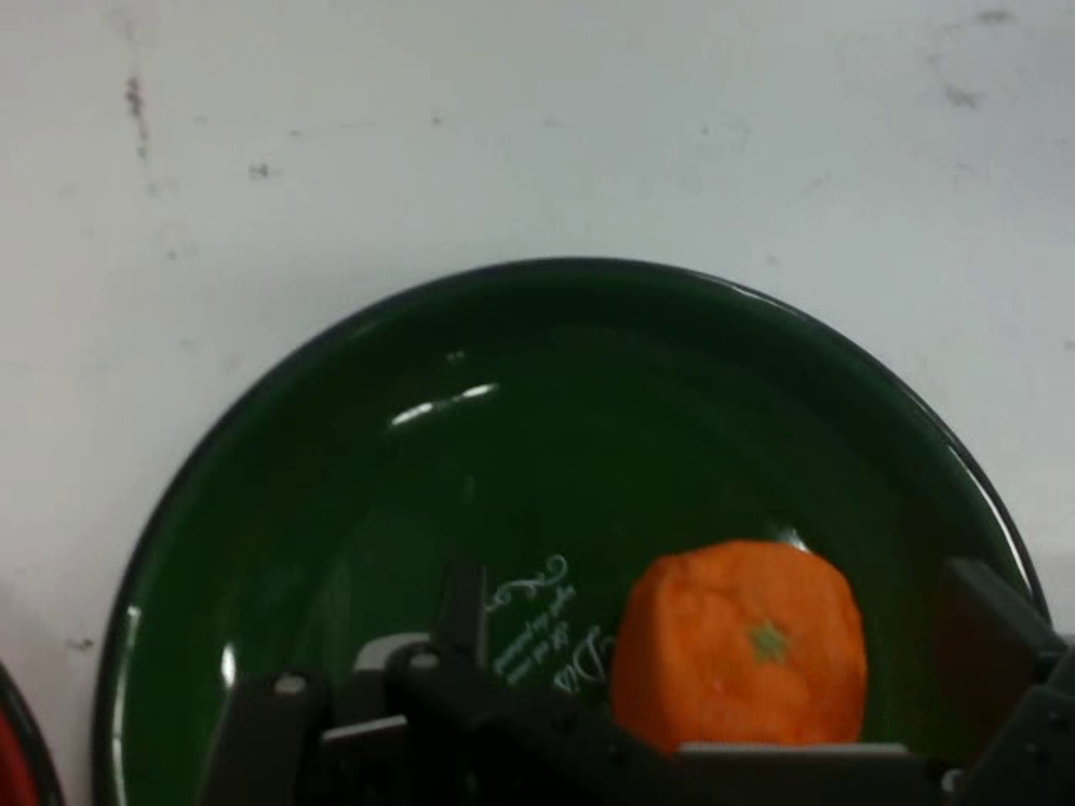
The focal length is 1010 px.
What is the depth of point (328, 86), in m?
0.352
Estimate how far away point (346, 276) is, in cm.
31.8
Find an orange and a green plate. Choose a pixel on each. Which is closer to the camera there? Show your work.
Orange: pixel (739, 648), depth ~ 21.4 cm
Green plate: pixel (336, 504), depth ~ 27.3 cm
Comparison: 21.4 < 27.3
Closer: orange
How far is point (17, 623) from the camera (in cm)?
27.8
